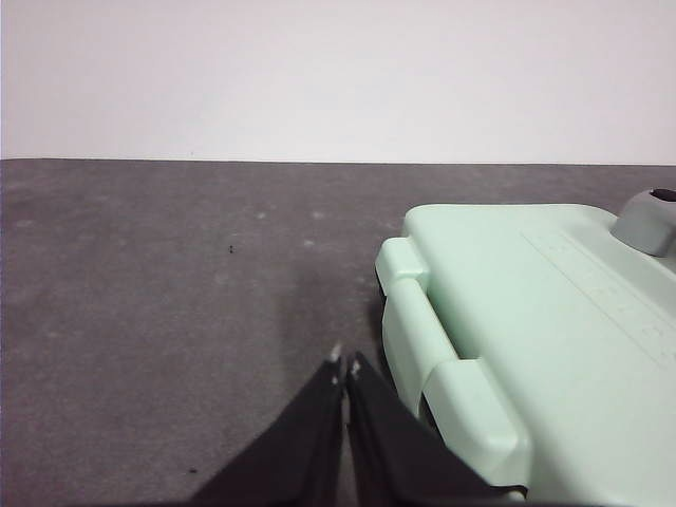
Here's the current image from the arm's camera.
<question>Next: the surface at (577,435) or the flat grill cover seen at (527,305), which is closer to the camera?</question>
<answer>The surface at (577,435)</answer>
<question>What's the z-distance of the surface at (487,412) from the camera?</question>
<answer>18.9 cm</answer>
<question>Estimate depth: the surface at (365,285).</question>
<answer>41.7 cm</answer>
<question>distance the flat grill cover seen at (527,305) and the surface at (654,327)</question>
<answer>5.8 cm</answer>
